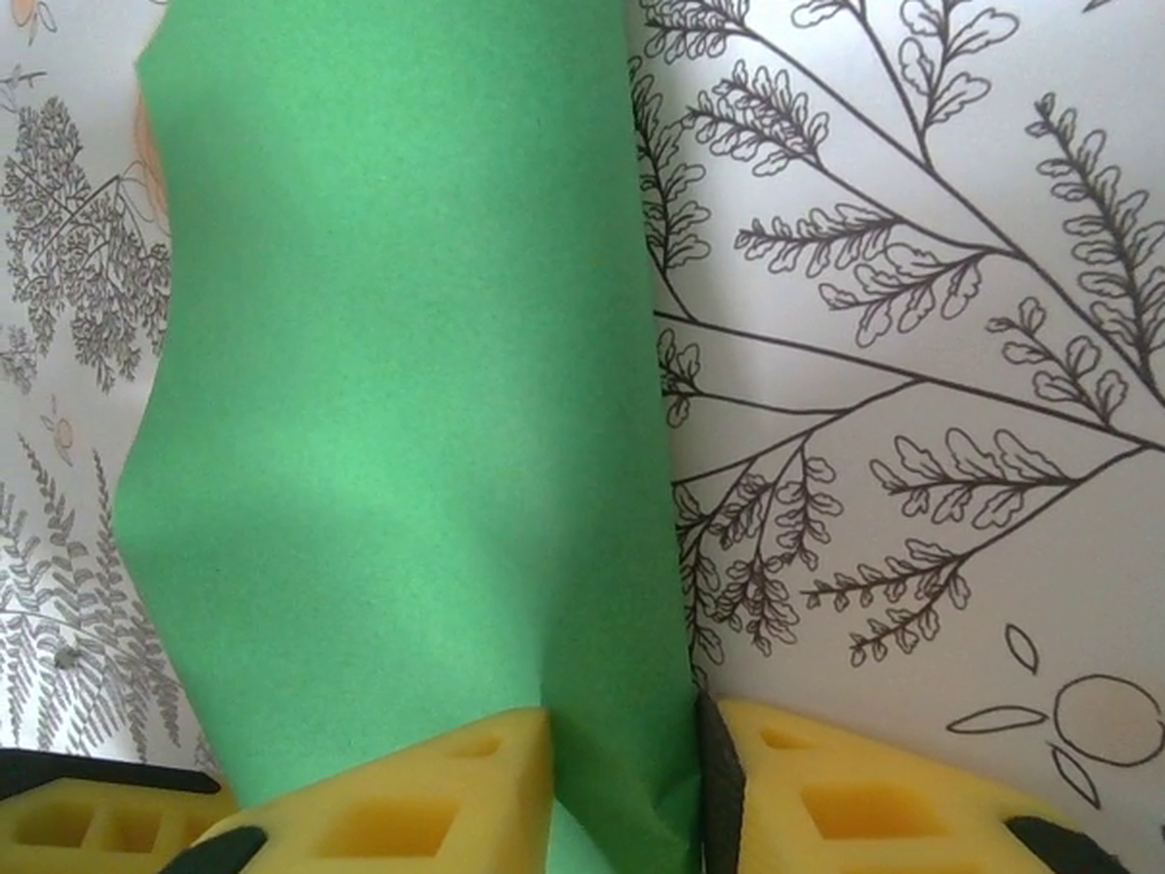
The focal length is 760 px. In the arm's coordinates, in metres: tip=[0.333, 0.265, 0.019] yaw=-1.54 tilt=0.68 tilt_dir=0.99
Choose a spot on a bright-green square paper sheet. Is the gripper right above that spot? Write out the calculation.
Bright-green square paper sheet: at (396, 512)
Going straight down, the gripper lands at: (632, 739)
Offset right in the image: about -0.035 m
Offset up in the image: about 0.027 m
Image right, in the arm's axes = (cos(yaw), sin(yaw)) = (cos(-1.54), sin(-1.54)) = (0.031, -1.000)
Image up, in the arm's axes = (-sin(yaw), cos(yaw)) = (1.000, 0.031)
Move = offset right * image right + offset up * image up = -0.035 * (0.031, -1.000) + 0.027 * (1.000, 0.031) = (0.026, 0.036) m
Target = tip + move = (0.333, 0.265) + (0.026, 0.036) = (0.359, 0.301) m
Length of the move = sqrt(0.026^2 + 0.036^2) = 0.044 m
Lined up (within 0.02 m)? 0.044 >= 0.02, so no
